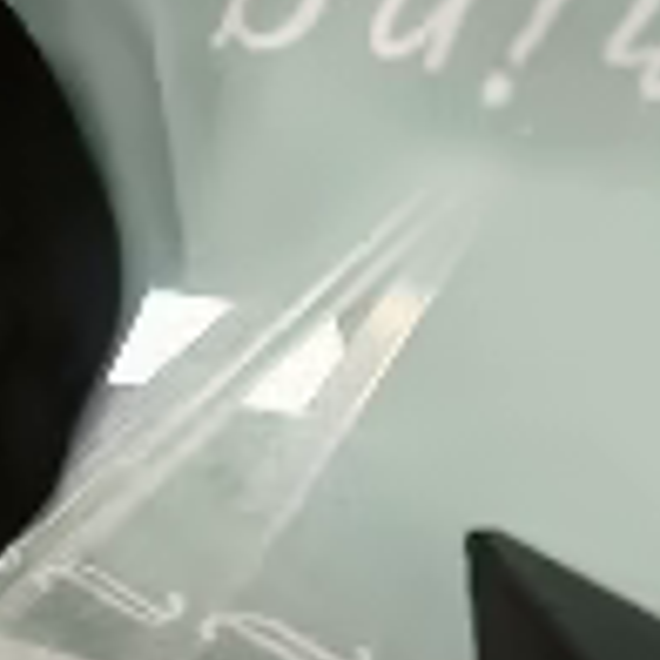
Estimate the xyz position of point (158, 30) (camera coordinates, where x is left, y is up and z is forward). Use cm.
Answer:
(2.4, 4.2, 21.1)

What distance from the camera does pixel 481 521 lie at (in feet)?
0.748

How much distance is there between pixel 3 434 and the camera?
25.9cm

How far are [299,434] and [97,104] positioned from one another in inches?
2.31

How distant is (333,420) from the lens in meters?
0.231

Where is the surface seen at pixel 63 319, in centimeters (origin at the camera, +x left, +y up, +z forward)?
(4.2, 0.2, 24.1)

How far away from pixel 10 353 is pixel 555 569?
102 mm

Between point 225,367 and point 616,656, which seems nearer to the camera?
point 616,656

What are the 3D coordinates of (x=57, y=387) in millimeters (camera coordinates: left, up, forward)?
(45, -9, 250)

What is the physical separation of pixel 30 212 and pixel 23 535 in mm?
80

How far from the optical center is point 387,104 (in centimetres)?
20.0

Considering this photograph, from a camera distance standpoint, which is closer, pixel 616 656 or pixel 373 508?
pixel 616 656

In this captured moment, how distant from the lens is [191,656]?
27.8cm

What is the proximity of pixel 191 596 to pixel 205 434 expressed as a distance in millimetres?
37

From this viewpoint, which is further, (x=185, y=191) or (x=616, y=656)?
(x=185, y=191)

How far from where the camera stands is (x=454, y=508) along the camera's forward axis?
229 millimetres

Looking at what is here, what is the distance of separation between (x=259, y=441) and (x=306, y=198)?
0.152ft

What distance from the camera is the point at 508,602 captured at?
7.20 inches

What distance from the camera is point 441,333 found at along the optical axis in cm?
21.4

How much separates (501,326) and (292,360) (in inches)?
1.42

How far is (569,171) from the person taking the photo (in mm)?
192
